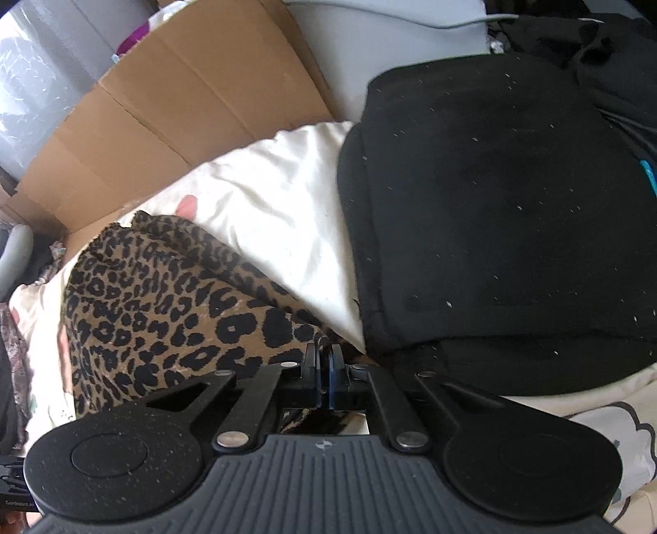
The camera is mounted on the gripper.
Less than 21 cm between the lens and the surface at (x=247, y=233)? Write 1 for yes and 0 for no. 0
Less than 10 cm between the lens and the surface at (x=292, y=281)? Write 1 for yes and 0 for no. 0
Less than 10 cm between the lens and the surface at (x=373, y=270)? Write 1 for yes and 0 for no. 0
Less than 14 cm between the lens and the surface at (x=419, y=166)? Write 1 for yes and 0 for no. 0
